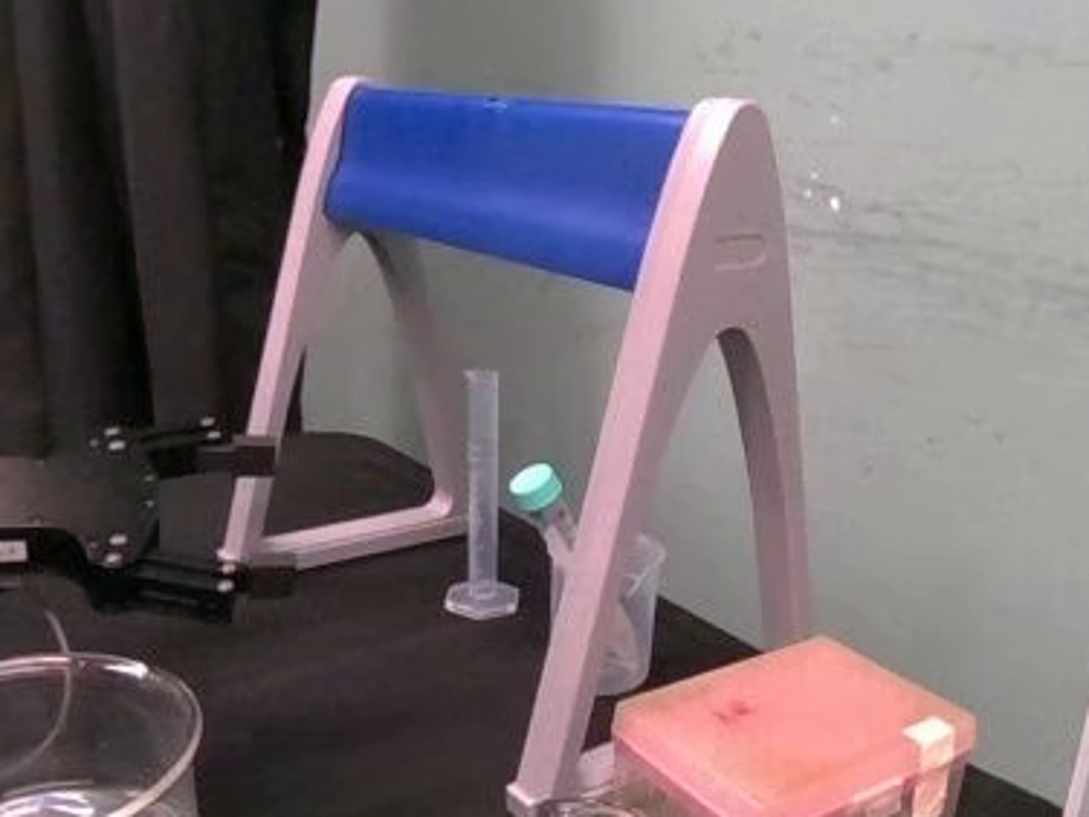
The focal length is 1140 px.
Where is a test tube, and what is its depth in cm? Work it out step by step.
Location: (482, 598)
Opposite edges: (479, 619), (497, 411)
Apparent size = √((497 − 479)² + (619 − 411)²) = 209 px
Physical size ≈ 11.5 cm
Distance from the camera = focal length × physical size ÷ apparent size = 1140 × 11.5 ÷ 209 = 62.7 cm
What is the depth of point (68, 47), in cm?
99.0
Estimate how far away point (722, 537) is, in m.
0.993
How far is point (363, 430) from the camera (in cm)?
150.3
